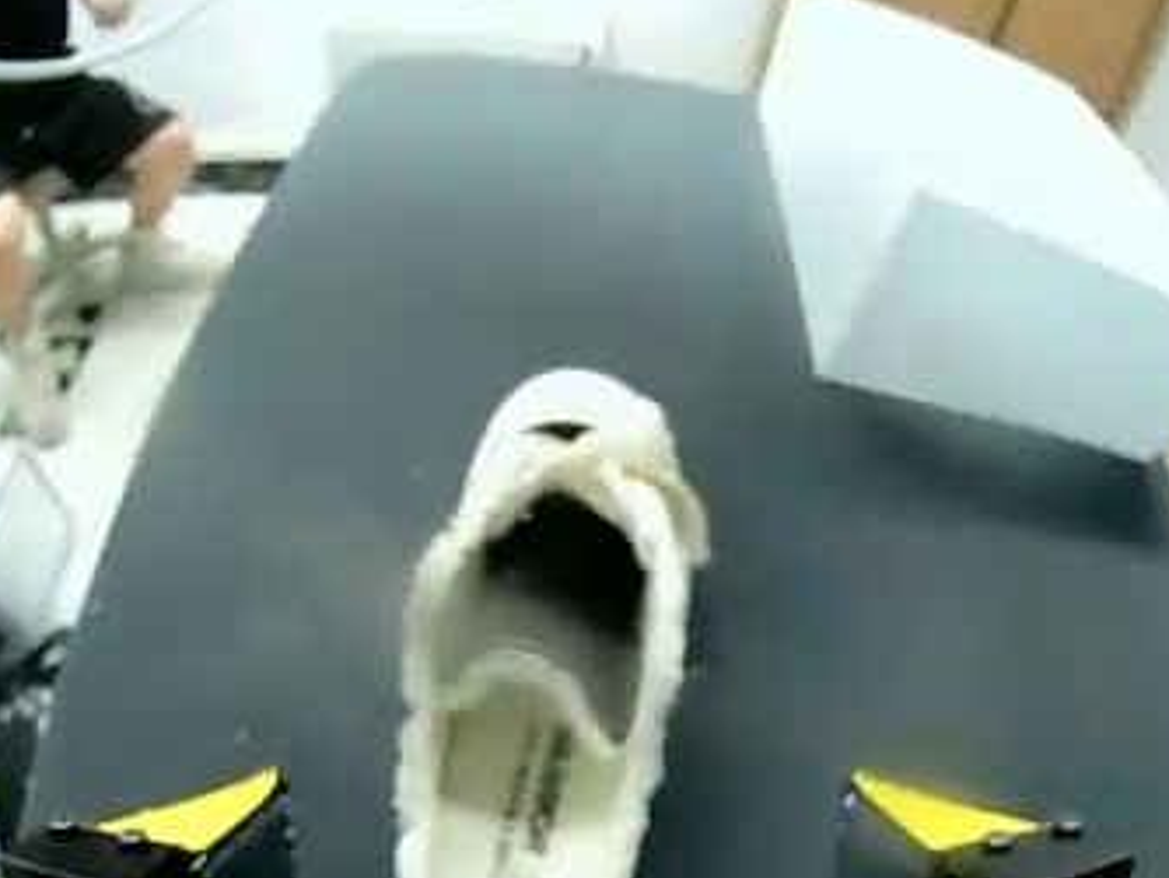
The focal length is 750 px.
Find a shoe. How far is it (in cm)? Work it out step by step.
Position in the image: (547, 683)
Endpoints: (399, 661), (670, 717)
Apparent size = sqrt((670 - 399)^2 + (717 - 661)^2) = 277 px
Real size ≈ 8.3 cm
Depth = focal length * real size / apparent size = 750 * 8.3 / 277 = 22.5 cm
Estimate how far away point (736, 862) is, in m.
0.272
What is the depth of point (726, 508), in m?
0.362
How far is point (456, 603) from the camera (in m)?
0.222
